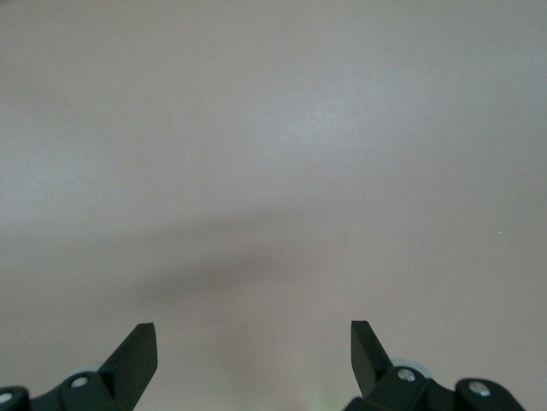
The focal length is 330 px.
- depth reading for the surface at (x=326, y=68): 59.8 centimeters
- distance camera to the surface at (x=500, y=313): 64.9 centimeters
- the surface at (x=391, y=169) depth value: 61.7 centimeters
- range to the surface at (x=473, y=300): 64.6 centimeters
- range to the surface at (x=291, y=70): 60.0 centimeters
